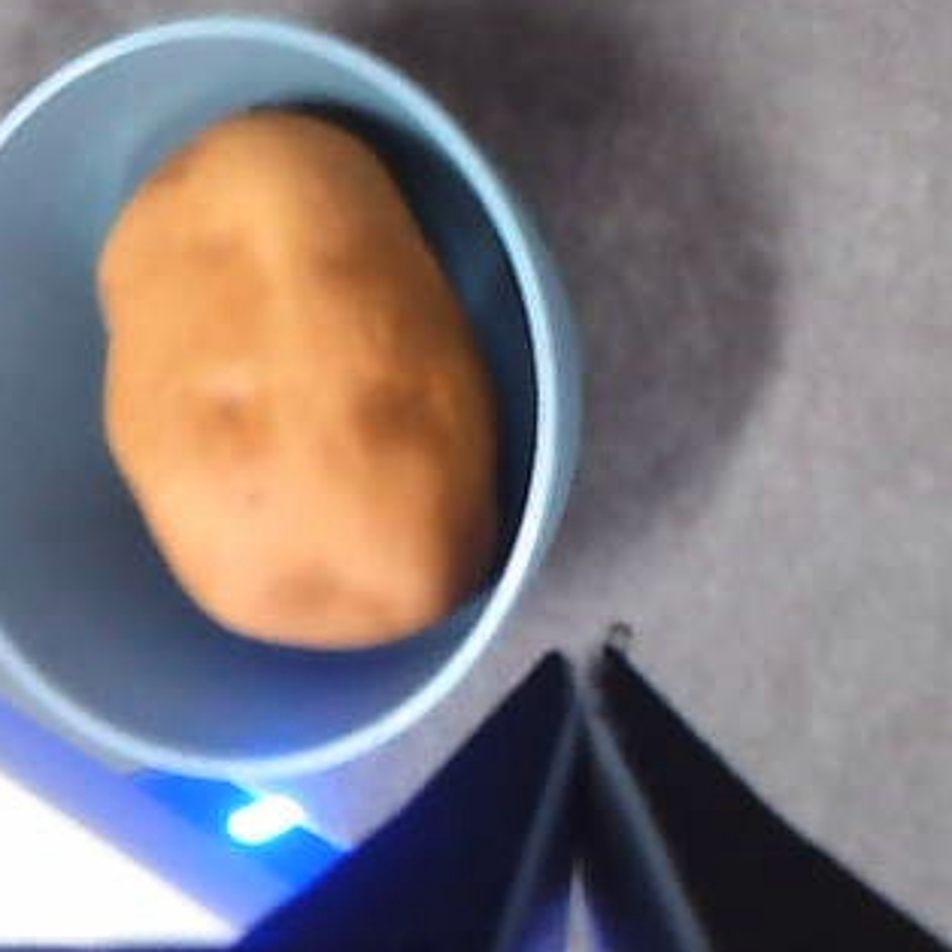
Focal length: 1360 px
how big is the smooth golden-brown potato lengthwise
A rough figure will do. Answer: Estimated 91 mm.
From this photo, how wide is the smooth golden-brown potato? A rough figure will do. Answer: Probably around 62 mm.
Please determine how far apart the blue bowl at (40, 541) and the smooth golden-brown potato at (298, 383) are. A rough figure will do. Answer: Close to 72 mm.
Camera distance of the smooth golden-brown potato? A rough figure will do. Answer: It's roughly 219 mm from the lens.
